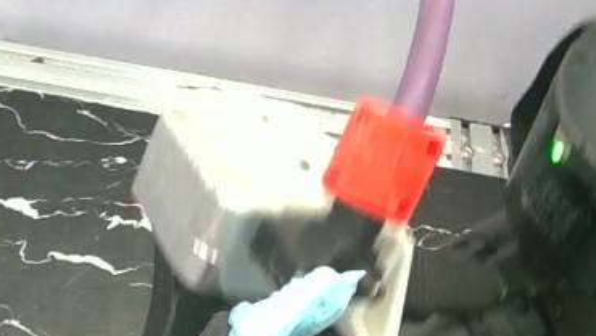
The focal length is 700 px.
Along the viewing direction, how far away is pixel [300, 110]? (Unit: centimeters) The depth is 64.3cm.
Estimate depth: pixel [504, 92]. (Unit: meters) I'd say 0.669m.
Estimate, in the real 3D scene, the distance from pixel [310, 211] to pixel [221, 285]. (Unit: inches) It comes to 1.0in.
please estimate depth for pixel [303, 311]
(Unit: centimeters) Its depth is about 11.7cm.
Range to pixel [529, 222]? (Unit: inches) That's 7.3in.
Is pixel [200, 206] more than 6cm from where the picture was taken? yep
